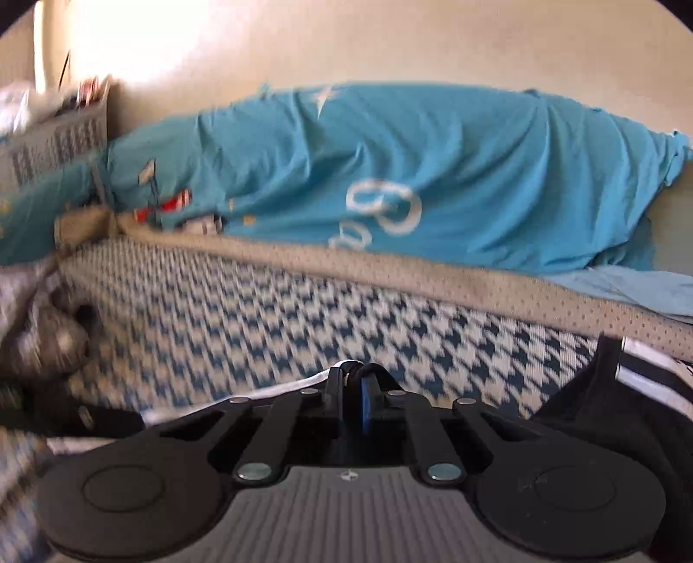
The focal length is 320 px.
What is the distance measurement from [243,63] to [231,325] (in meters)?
0.380

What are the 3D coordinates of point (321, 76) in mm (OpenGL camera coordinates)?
(-34, 274, -326)

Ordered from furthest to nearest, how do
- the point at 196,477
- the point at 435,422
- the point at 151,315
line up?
the point at 151,315
the point at 435,422
the point at 196,477

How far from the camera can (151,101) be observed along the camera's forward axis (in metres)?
0.461

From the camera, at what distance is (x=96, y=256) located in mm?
396

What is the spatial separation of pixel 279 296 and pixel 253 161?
165 millimetres

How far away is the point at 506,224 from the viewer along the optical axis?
231 mm

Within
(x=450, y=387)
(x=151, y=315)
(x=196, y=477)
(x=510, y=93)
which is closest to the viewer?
(x=196, y=477)

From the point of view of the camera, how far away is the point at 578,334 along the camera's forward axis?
19.9 cm

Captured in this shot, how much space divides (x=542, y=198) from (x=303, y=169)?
216mm

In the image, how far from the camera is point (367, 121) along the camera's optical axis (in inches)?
10.18

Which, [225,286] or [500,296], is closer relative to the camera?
[500,296]

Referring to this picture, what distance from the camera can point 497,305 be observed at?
0.746 ft

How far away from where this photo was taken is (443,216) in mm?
258

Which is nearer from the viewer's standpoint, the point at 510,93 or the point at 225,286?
the point at 510,93

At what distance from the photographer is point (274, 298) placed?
10.70 inches

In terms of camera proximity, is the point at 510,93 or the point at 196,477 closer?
the point at 196,477

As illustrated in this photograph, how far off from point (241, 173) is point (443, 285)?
25.1 centimetres

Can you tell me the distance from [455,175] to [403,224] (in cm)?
6.4

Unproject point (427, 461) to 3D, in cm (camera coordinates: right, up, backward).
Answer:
(1.6, -3.3, -6.0)

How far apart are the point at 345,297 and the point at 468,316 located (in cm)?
10.0

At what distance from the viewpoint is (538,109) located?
19.6 cm

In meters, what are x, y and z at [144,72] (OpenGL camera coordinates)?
(-0.415, 0.465, -0.432)
